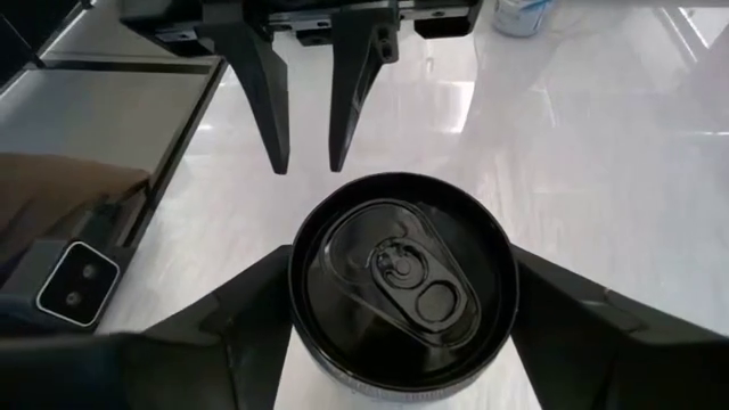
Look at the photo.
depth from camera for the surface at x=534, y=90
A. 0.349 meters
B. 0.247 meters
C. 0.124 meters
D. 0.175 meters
A
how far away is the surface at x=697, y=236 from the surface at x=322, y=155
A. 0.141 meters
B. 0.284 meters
B
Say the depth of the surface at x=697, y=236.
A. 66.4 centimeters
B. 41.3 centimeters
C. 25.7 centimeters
C
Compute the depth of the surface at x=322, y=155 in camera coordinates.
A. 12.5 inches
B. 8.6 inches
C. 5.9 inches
A
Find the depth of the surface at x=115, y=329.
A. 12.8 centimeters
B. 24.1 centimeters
B
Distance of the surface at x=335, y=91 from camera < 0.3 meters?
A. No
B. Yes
B
